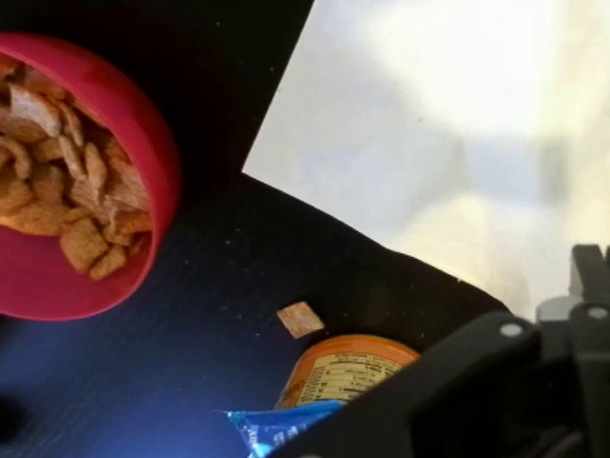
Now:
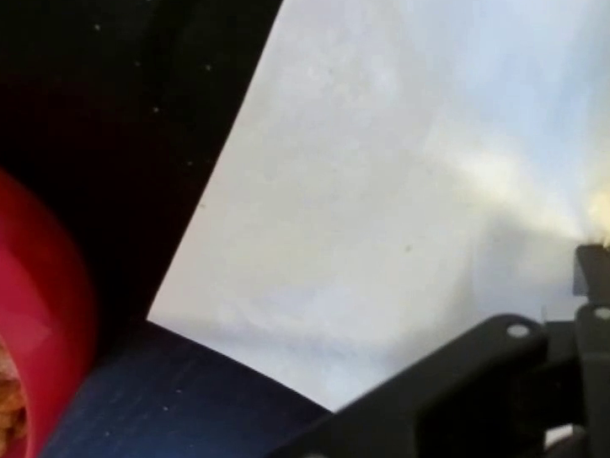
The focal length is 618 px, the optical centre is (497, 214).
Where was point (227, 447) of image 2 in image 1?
[272, 271]
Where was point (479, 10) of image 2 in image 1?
out of view
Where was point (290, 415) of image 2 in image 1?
[317, 247]
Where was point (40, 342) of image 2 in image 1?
[155, 177]
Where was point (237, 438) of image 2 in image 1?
[279, 264]
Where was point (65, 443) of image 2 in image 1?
[157, 269]
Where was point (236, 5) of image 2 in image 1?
out of view
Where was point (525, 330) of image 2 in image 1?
on the gripper
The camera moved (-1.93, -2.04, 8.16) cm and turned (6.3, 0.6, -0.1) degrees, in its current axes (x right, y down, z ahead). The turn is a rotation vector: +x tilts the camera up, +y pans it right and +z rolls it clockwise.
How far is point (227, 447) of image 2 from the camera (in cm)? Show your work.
In image 1: (272, 271)
Lens distortion: small
Corrected for the turn = (272, 271) rotated by (-6.3, -0.6, 0.1) degrees = (261, 340)
Shift in y = 340 - 447 = -107 px
Pixels from centre = 340 - 214 = 126 px
Depth = (focal length * move down - pixels from centre * move ahead) / shift = (618 * (-2.04) - 126 * 8.16) / (-107) = (-1260.72 - 1028.16) / (-107) = -2288.88 / (-107) = 21.4 cm
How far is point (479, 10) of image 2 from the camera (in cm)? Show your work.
In image 1: out of view, so can't triangulate
Depth ~ 15.6 cm
